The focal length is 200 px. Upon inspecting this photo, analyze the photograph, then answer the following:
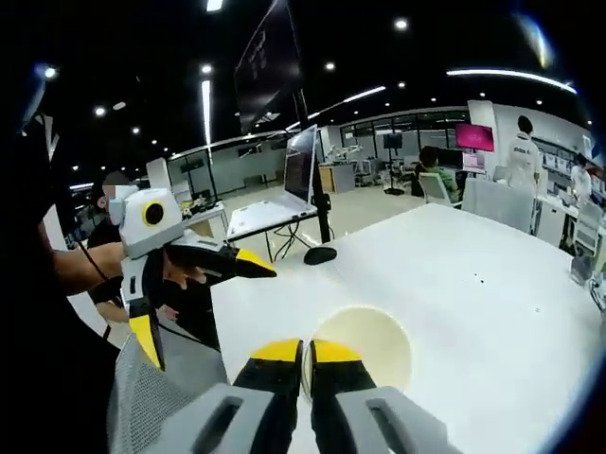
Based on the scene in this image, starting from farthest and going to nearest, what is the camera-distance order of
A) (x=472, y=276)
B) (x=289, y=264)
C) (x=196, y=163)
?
(x=196, y=163), (x=289, y=264), (x=472, y=276)

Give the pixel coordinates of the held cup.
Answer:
(367, 342)

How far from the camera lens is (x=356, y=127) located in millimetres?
5239

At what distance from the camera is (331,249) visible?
0.62 metres

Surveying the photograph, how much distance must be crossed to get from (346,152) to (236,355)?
18.611ft

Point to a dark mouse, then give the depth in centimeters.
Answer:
(322, 255), 60.9 centimeters

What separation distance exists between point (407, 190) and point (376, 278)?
471.5 cm

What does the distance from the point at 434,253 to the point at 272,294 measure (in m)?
0.50

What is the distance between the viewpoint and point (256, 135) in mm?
5150

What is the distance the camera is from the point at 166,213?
0.18 meters

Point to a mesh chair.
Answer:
[142, 397]

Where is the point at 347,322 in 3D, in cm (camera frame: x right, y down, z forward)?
(2.7, 4.7, 11.2)

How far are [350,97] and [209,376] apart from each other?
531.6 cm

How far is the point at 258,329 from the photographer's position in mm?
387

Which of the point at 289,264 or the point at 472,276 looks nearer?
the point at 472,276

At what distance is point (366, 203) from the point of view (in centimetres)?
379.4

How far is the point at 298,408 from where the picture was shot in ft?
0.72

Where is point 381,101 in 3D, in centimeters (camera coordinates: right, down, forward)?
(211.6, -393.2, 411.8)

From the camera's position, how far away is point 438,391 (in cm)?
18.6

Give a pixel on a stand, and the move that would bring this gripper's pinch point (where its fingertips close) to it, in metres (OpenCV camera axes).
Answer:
(325, 219), offset (0.070, -0.150, 0.626)
